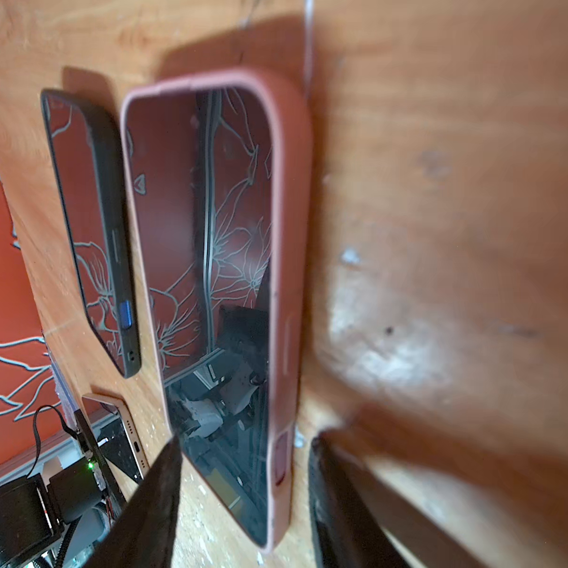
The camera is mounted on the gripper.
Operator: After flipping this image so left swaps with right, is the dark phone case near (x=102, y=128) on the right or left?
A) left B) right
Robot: B
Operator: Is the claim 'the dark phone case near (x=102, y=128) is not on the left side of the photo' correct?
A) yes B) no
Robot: B
